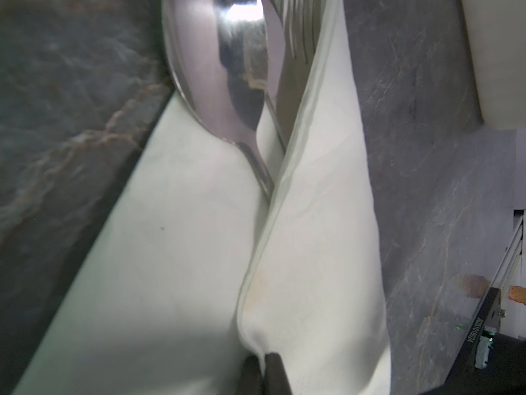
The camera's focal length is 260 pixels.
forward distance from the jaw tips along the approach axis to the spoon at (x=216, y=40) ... 0.027 m.
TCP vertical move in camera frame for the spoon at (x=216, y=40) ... Up.
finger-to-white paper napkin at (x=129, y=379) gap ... 0.043 m.
